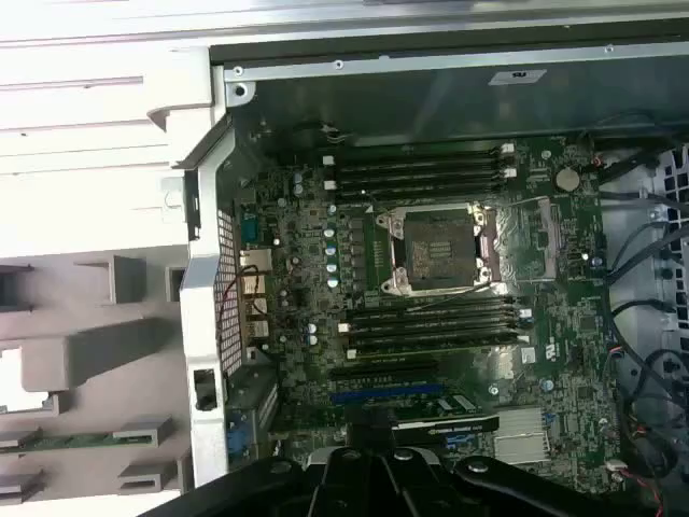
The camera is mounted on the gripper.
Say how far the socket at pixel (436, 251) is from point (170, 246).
The distance is about 22.9 centimeters.
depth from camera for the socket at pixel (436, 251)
Its depth is about 36.0 centimeters.
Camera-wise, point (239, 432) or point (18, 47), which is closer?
Point (239, 432) is closer.
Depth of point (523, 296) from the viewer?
About 36.2 centimeters.
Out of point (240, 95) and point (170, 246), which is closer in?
Point (240, 95).
